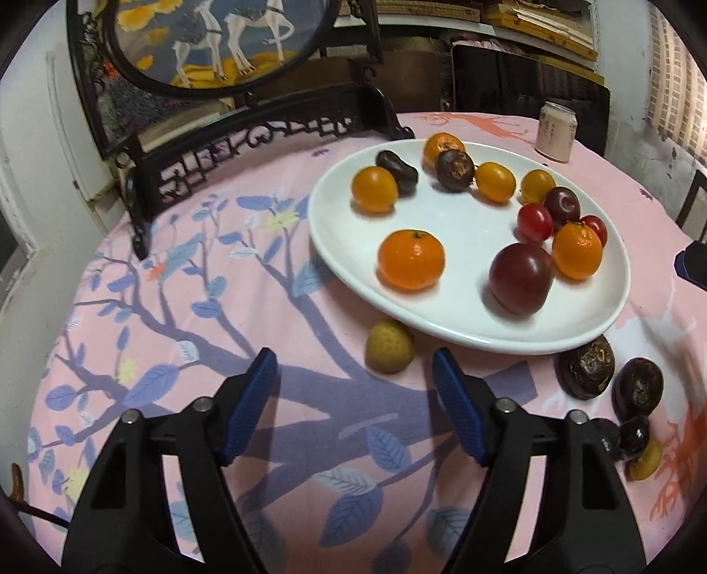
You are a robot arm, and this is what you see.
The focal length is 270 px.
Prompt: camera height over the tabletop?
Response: About 132 mm.

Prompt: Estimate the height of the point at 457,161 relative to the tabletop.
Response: About 34 mm.

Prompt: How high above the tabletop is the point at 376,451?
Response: About 0 mm.

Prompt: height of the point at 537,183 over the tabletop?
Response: About 31 mm.

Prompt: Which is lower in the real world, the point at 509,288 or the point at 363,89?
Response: The point at 509,288.

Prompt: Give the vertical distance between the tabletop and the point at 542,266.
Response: About 41 mm.

